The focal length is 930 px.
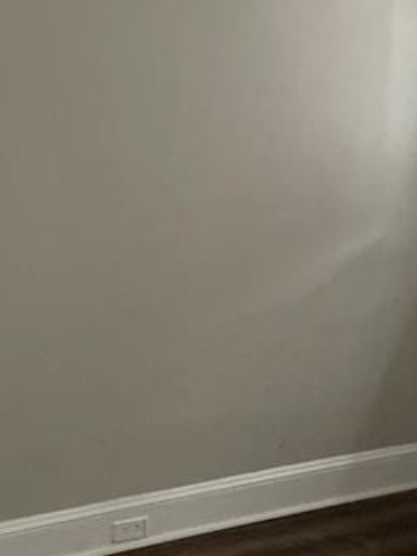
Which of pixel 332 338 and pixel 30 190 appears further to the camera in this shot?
pixel 332 338

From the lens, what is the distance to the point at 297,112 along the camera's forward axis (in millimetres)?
2602

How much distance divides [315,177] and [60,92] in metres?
0.77

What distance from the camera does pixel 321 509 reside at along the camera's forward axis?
288cm

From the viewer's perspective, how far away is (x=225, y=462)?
9.00 feet

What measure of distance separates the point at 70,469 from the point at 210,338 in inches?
20.9

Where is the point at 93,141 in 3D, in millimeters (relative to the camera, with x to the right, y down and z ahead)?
(-289, -346, 2395)

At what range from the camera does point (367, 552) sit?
2631 millimetres

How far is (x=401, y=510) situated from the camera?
287 centimetres

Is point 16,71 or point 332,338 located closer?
point 16,71

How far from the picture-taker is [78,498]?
2588mm

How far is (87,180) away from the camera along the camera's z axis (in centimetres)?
241

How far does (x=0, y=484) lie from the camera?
2.49 m

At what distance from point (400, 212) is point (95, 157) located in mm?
970

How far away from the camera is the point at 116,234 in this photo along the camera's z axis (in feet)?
8.11

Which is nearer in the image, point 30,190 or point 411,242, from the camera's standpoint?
point 30,190

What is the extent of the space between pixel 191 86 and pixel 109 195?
360mm

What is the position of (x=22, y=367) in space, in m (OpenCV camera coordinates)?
(-0.48, 0.23, 2.45)

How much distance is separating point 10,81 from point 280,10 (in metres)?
0.75

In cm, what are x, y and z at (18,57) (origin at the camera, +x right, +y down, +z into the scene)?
(-45, -53, 228)

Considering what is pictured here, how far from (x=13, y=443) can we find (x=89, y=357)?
0.98 ft
